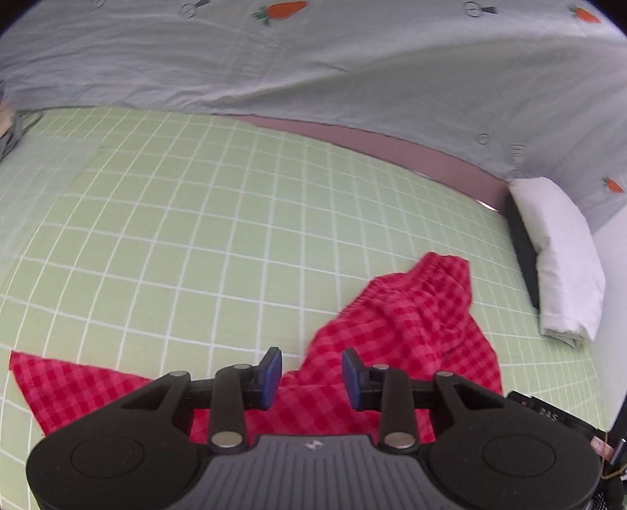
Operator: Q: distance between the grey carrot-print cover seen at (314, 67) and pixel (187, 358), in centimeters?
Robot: 42.2 centimeters
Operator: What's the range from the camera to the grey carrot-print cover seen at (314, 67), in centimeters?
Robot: 35.1 centimeters
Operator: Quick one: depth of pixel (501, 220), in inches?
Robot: 19.7 inches
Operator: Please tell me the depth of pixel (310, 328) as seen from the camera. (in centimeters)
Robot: 24.6 centimeters
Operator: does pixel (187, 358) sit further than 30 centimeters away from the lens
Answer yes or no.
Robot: No
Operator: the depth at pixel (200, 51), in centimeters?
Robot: 29.9 centimeters
